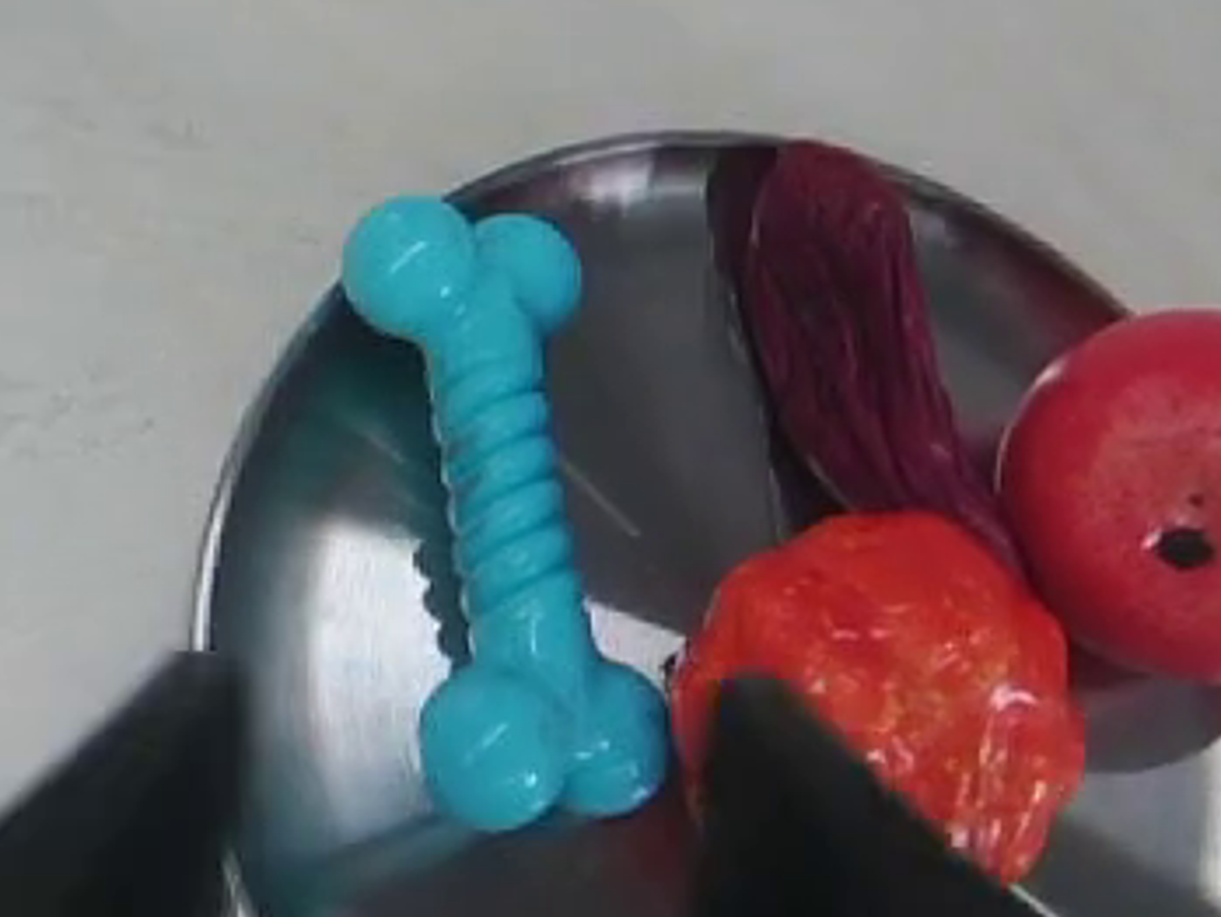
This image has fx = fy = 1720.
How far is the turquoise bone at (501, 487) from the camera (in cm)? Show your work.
Actual size ≈ 12.7 cm
Opposite edges: (457, 209), (554, 811)
Apparent size = sqrt((554 - 457)^2 + (811 - 209)^2) = 610 px
Distance from the camera = focal length * actual size / apparent size = 1720 * 12.7 / 610 = 35.8 cm
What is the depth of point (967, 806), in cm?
33.6
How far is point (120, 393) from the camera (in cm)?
38.0
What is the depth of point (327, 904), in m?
0.35
